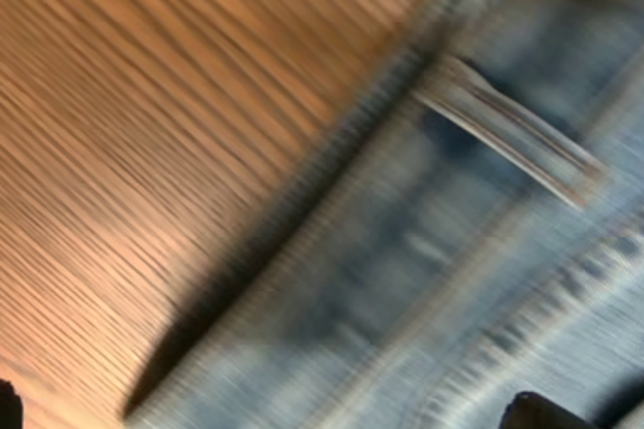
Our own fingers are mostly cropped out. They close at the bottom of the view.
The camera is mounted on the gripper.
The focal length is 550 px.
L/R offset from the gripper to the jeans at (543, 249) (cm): 7.0 to the right
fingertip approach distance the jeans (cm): 4.6
